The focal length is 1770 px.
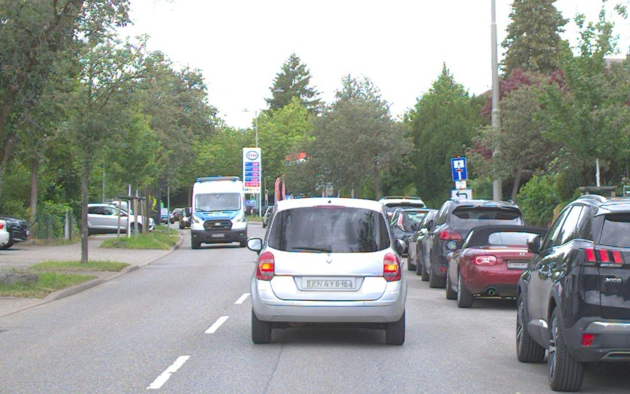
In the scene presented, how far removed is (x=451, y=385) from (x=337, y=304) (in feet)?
9.97

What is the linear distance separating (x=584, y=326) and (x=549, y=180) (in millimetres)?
50333

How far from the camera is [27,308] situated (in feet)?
87.8

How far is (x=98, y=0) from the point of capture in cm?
3014

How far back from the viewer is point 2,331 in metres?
22.5

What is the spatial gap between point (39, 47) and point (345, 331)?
1421 centimetres

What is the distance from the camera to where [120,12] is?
29.9 meters

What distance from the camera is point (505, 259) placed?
2551 cm

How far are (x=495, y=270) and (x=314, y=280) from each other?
8.03 metres

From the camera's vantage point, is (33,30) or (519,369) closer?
(519,369)

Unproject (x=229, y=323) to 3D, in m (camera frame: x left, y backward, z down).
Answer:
(1.08, -22.46, 1.59)

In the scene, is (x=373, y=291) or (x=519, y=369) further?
(x=373, y=291)

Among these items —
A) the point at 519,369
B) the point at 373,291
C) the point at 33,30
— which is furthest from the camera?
the point at 33,30

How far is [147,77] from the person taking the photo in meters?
42.9

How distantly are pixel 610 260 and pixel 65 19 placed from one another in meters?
18.6

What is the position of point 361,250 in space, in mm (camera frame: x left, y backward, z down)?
(-480, -18089, 547)

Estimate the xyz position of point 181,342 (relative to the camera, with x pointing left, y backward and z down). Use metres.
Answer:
(1.48, -19.74, 1.61)

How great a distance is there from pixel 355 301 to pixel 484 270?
8.23 metres

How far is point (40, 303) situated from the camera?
2808 cm

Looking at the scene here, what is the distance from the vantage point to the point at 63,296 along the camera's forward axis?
29763 mm

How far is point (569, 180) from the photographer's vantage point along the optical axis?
63435mm

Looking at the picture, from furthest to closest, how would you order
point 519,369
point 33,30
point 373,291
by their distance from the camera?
point 33,30 → point 373,291 → point 519,369

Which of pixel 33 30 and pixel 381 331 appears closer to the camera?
pixel 381 331
